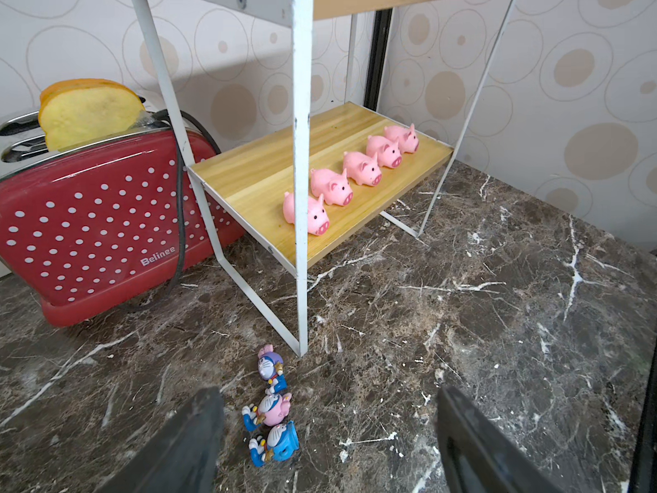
* **required lateral move for the yellow toast slice:** left
* **Image up/down needed from the tool axis for the yellow toast slice:** up
* **remaining gripper advance to the yellow toast slice (centimeters):** 27.1
